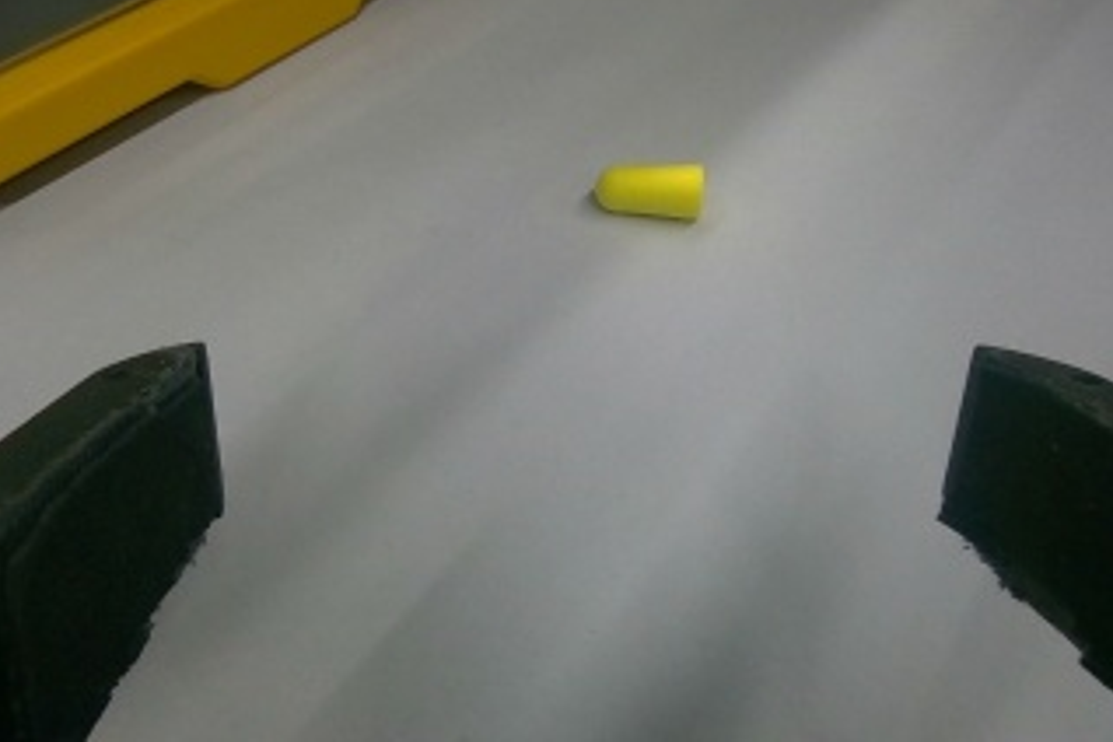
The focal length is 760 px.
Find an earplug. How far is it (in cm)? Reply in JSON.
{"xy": [652, 194], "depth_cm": 17.6}
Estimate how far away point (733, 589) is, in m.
0.132
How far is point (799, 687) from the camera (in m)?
0.123
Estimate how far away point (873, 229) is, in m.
0.183
